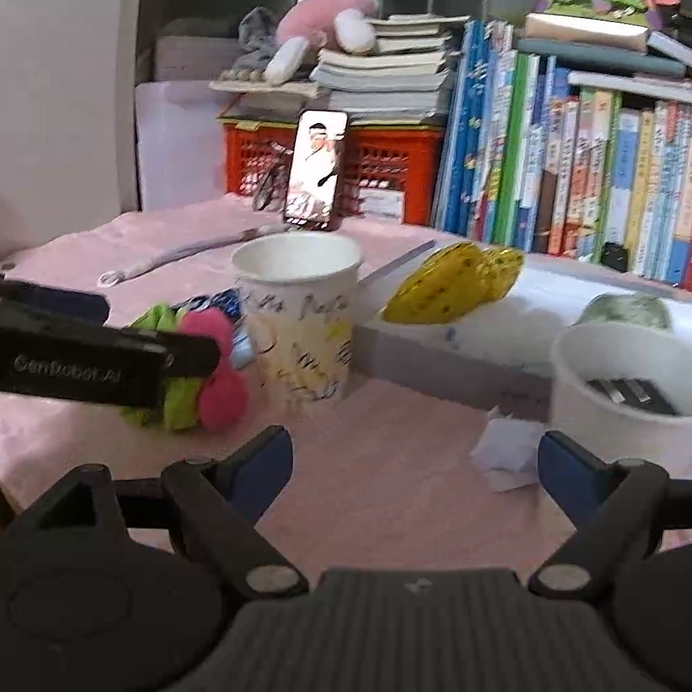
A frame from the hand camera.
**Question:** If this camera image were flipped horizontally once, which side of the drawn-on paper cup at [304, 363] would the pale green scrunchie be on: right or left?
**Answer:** right

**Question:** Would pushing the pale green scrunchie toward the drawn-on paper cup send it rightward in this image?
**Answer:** yes

